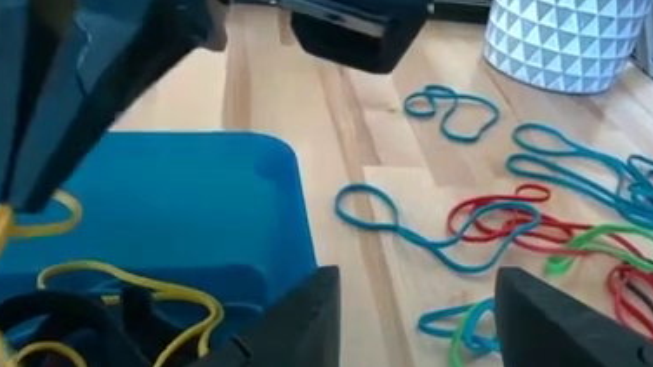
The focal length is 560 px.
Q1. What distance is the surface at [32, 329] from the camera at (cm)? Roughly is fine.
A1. I'd estimate 20 centimetres.

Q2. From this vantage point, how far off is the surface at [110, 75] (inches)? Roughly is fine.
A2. Depth: 6 inches.

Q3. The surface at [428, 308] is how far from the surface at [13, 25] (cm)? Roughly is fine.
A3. I'd say 19 centimetres.

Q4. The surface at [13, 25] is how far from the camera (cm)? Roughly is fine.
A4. The surface at [13, 25] sits about 15 centimetres away.

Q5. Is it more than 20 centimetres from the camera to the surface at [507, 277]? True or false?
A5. false

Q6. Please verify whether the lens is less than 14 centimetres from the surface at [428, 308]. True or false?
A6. false

